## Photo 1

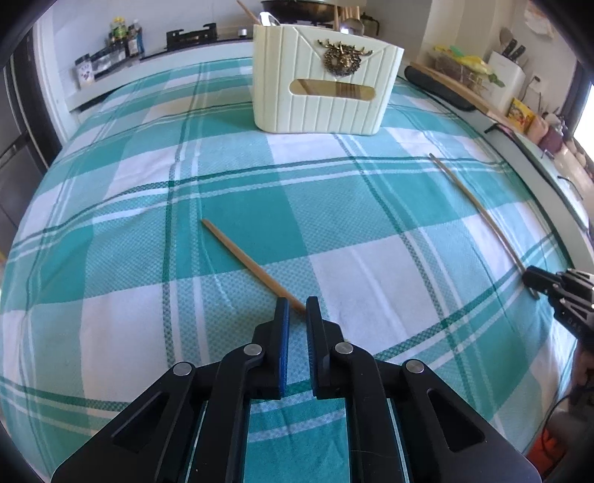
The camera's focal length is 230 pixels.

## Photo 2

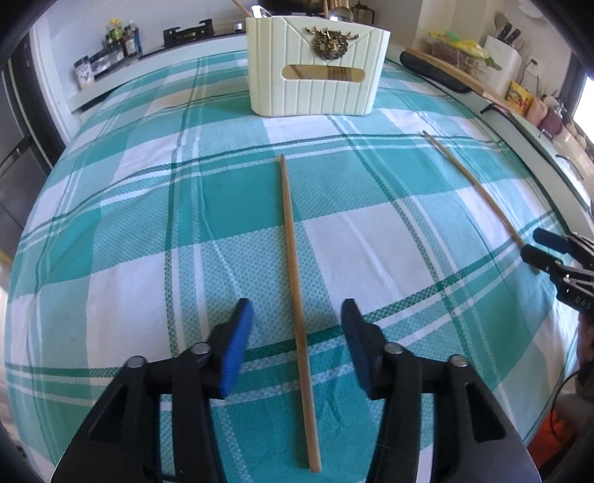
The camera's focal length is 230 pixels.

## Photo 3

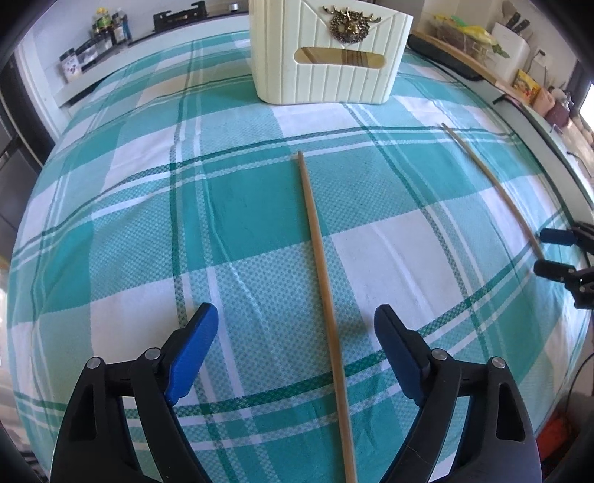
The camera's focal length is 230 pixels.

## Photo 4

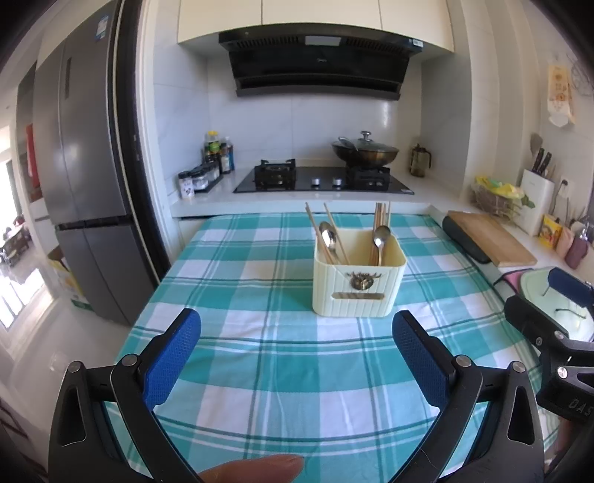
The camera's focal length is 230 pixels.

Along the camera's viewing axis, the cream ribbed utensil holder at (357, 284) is 14.5 inches out.
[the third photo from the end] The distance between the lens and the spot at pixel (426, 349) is 4.5 inches.
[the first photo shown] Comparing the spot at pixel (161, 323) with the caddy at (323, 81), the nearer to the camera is the spot at pixel (161, 323).
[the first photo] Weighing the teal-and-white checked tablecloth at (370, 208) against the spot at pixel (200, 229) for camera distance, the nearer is the spot at pixel (200, 229).
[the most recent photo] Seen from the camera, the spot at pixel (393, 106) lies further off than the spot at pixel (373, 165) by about 5.8 inches.
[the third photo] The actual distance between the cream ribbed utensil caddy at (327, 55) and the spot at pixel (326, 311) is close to 8.6 inches.
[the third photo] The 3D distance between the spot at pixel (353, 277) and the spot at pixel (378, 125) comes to 6.4 inches.
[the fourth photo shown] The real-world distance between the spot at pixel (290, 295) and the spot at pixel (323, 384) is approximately 8.2 inches.
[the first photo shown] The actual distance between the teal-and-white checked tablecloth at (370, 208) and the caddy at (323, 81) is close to 5.5 inches.
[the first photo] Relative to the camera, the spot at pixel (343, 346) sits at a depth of 3.0 inches.
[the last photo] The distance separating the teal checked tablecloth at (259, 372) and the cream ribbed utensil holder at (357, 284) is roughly 8.5 inches.
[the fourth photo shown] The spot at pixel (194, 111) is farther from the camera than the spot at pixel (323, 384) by 24.5 inches.
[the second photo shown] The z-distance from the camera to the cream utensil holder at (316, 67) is 7.5 inches.
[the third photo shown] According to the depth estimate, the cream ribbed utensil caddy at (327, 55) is 6.3 inches from the camera.
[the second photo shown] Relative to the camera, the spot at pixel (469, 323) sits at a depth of 4.8 inches.
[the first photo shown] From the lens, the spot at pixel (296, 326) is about 5.0 inches away.
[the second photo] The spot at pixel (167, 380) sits 2.4 inches from the camera.
